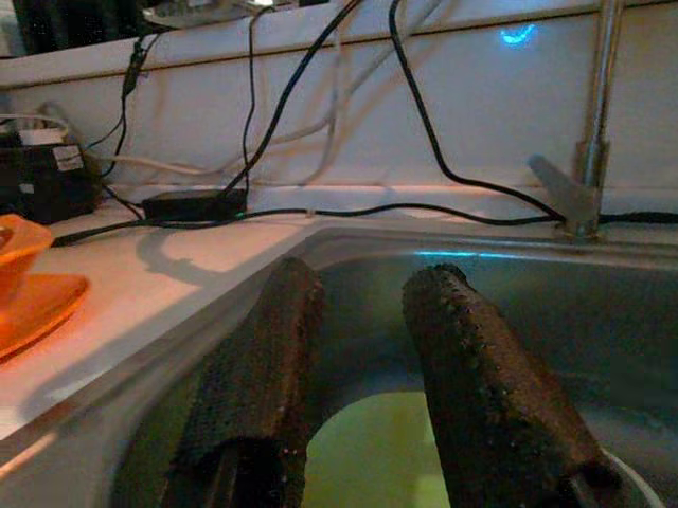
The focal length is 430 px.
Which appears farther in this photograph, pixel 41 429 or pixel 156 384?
pixel 156 384

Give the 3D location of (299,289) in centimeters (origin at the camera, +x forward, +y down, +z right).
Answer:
(8.6, 0.8, -0.8)

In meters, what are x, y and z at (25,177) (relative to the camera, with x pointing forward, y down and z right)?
(0.577, -0.097, -0.428)

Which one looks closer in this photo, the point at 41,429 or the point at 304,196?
the point at 41,429

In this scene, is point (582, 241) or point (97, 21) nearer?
point (582, 241)

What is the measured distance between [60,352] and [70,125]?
1.752 ft

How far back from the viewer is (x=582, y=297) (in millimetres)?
365

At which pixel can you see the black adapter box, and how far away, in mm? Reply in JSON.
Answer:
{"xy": [42, 175], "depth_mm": 586}

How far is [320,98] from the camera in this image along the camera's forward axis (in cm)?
47.7

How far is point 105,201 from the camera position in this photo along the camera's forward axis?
656 mm

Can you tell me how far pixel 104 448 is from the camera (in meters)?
0.190

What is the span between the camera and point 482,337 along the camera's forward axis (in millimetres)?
68

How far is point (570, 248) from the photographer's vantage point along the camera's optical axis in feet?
1.226

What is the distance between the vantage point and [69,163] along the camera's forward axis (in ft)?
2.014

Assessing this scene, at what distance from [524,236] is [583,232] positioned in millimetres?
50

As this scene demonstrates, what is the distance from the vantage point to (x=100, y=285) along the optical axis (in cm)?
37.5

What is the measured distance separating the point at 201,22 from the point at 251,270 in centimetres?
31.1

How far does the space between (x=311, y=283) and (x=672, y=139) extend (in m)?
0.434
